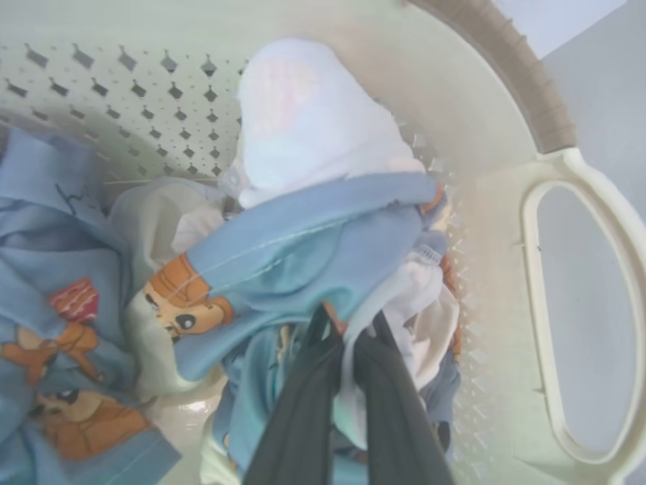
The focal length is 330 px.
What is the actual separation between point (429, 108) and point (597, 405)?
33.7cm

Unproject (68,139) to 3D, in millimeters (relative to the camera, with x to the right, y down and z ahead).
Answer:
(-96, -39, 134)

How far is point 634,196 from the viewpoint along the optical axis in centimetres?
32.1

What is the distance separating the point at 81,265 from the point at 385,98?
130mm

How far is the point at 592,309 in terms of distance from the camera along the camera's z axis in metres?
0.28

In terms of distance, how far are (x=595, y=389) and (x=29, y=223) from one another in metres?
0.42

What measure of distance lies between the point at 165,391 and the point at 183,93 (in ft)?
0.40

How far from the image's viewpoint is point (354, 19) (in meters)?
0.11

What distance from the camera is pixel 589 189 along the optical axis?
0.09 m

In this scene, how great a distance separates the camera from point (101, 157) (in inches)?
6.09

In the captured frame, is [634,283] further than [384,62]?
No

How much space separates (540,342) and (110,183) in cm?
20.2

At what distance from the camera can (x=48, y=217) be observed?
123 mm

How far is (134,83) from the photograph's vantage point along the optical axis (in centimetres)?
12.4

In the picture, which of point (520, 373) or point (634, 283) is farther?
point (520, 373)

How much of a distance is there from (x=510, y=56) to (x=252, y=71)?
0.275 ft

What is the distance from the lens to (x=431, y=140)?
0.13m

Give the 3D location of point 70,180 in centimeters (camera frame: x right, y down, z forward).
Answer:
(-9.2, -2.3, 12.9)

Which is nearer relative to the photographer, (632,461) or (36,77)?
(632,461)

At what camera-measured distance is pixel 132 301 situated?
14.4cm

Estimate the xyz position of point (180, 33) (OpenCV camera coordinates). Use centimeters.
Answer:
(-4.4, -6.5, 10.9)
